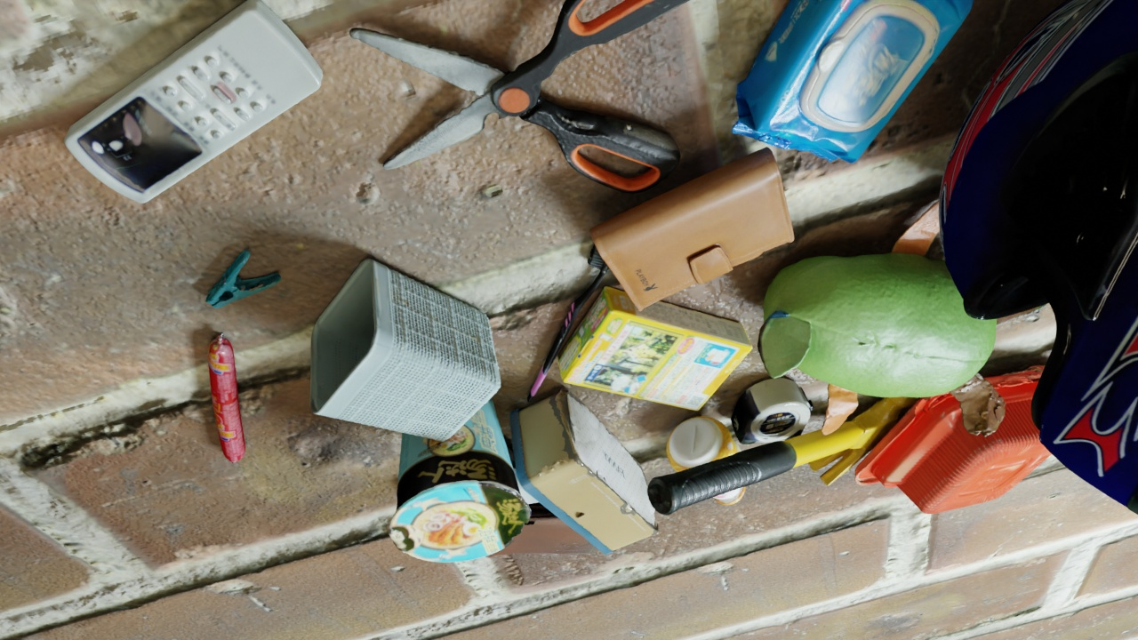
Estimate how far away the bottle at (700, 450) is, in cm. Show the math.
Edge pixels: (717, 419), (717, 502)
Physical size parallel to the image plane ≈ 7.9 cm
Apparent size = 502 - 419 = 83 px
Focal length ≈ 820 px
Depth = focal length · physical size / apparent size = 820 · 7.9 / 83 = 78.0 cm
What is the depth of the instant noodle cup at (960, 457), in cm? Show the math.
Edge pixels: (856, 480), (1034, 425)
Physical size parallel to the image plane ≈ 18.4 cm
Apparent size = √((1034 - 856)² + (480 - 425)²) = 186 px
Depth = focal length · physical size / apparent size = 820 · 18.4 / 186 = 81.1 cm
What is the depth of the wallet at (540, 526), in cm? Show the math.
Edge pixels: (501, 551), (592, 549)
Physical size parallel to the image plane ≈ 9.5 cm
Apparent size = √((592 - 501)² + (551 - 549)²) = 91 px
Depth = focal length · physical size / apparent size = 820 · 9.5 / 91 = 85.6 cm
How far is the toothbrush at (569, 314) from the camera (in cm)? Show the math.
Edge pixels: (596, 248), (529, 400)
Physical size parallel to the image plane ≈ 13.4 cm
Apparent size = √((596 - 529)² + (400 - 248)²) = 166 px
Depth = focal length · physical size / apparent size = 820 · 13.4 / 166 = 66.2 cm
